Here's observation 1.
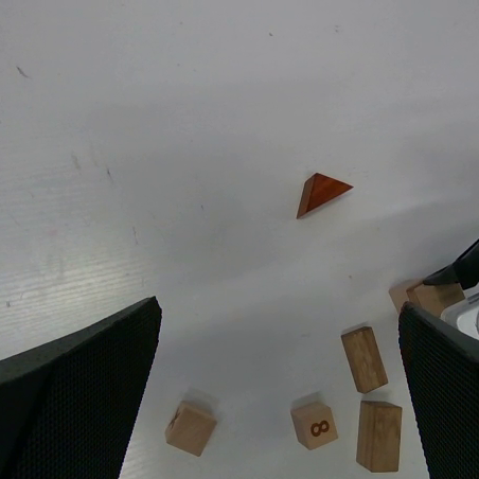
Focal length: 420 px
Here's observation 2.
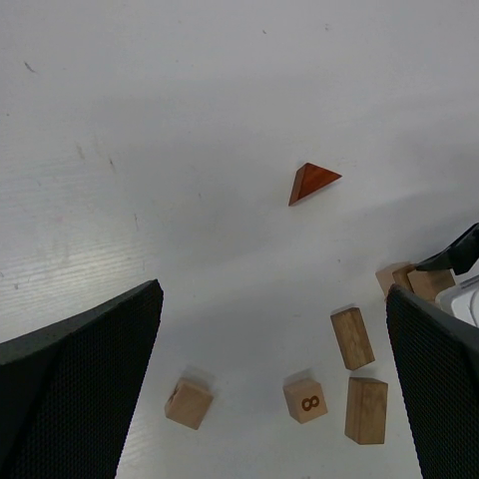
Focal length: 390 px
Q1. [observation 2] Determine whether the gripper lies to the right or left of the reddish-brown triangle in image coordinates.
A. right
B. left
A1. B.

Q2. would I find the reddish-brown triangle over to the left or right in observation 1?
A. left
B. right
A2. B.

